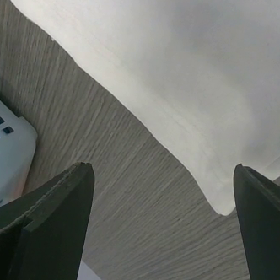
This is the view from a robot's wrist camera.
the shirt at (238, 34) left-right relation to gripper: right
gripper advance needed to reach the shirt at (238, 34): 38 mm
